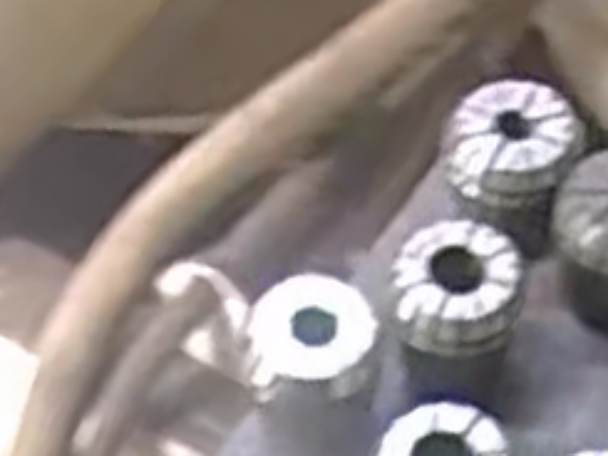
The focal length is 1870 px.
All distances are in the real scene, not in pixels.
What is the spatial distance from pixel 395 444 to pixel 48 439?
1.207 ft

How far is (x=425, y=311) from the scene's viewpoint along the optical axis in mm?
416

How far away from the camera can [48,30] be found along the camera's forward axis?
2.566ft

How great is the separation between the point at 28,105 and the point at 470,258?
405 millimetres

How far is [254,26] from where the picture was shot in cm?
90.5

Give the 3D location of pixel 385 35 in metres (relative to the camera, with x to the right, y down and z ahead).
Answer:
(0.031, -0.073, 0.715)

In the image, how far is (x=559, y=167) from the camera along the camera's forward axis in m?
0.435

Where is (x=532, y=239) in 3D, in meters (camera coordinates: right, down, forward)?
(0.055, 0.003, 0.450)

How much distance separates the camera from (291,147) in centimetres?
71.9

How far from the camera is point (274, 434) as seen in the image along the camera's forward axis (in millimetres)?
434

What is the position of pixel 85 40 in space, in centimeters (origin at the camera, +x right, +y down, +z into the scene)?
(-9.3, -7.9, 80.9)

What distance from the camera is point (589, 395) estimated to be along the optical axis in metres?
0.442

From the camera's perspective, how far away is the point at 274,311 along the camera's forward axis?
0.412 meters

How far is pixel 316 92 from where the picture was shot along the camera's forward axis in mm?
715
